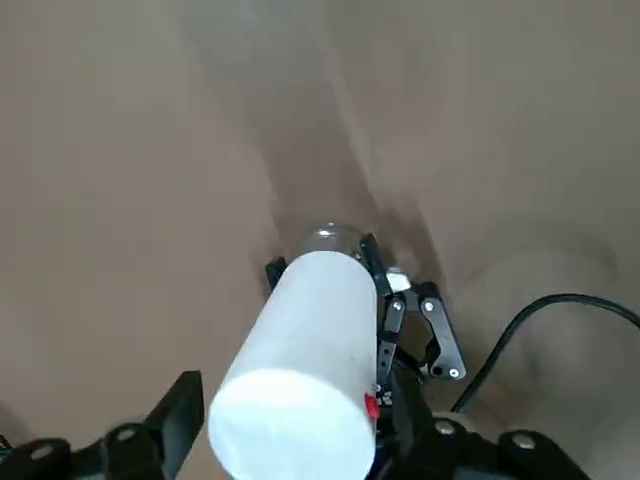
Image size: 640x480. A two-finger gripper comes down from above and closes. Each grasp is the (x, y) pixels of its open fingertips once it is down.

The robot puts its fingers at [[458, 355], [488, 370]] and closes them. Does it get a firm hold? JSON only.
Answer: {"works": true}

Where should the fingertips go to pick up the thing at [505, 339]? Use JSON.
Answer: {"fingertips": [[483, 333], [507, 351]]}

